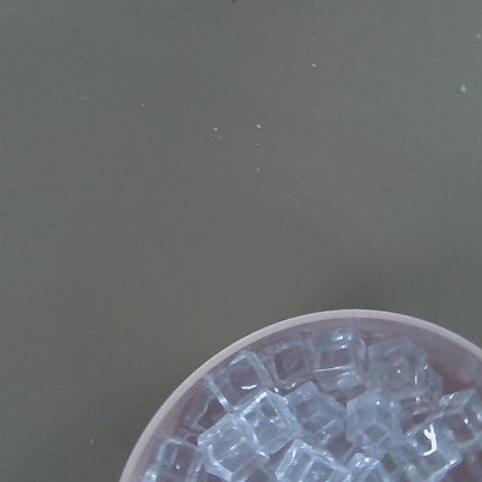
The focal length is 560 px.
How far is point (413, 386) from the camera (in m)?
0.26
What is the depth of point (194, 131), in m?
0.32
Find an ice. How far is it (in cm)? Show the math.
Pixel: (170, 474)
Endpoints: (153, 459), (197, 479)
Apparent size = sqrt((197 - 153)^2 + (479 - 459)^2) = 48 px
Physical size ≈ 2.2 cm
Depth = focal length * physical size / apparent size = 560 * 2.2 / 48 = 25.7 cm
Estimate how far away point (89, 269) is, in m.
0.31
